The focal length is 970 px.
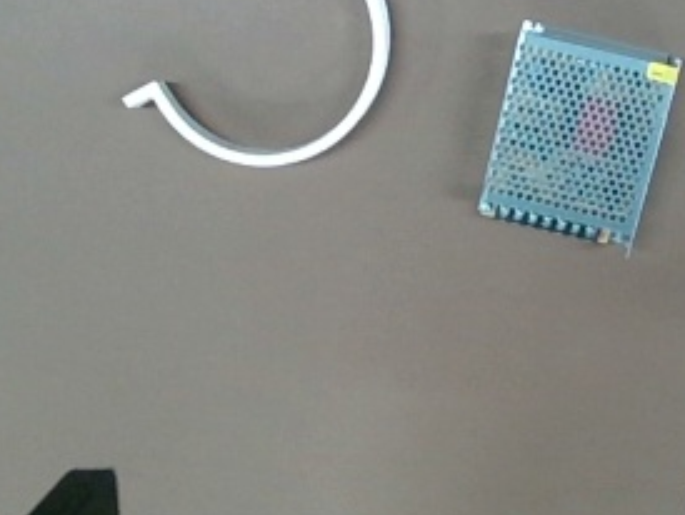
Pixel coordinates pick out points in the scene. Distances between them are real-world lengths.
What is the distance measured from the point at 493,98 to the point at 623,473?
28.0 cm

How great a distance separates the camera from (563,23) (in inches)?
23.67

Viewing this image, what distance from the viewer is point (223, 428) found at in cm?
71.8

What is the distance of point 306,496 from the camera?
2.368ft

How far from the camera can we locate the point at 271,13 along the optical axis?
631 millimetres

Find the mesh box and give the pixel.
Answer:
(586,138)

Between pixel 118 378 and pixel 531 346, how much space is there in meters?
0.292

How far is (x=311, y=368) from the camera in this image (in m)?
0.694

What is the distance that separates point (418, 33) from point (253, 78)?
11.3 centimetres

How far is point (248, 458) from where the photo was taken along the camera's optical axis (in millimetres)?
721

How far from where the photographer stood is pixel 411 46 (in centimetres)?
62.1

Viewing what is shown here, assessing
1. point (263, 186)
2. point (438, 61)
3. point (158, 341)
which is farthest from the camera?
point (158, 341)

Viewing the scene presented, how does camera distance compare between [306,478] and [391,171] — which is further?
[306,478]

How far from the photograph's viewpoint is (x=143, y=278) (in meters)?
0.696

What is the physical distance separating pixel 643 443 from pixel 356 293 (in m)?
0.226

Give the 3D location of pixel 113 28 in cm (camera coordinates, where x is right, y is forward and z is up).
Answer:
(-15.0, 65.1, 15.2)

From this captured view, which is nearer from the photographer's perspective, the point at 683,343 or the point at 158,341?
the point at 683,343

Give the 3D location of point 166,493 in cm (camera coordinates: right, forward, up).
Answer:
(-12.4, 73.9, -16.8)
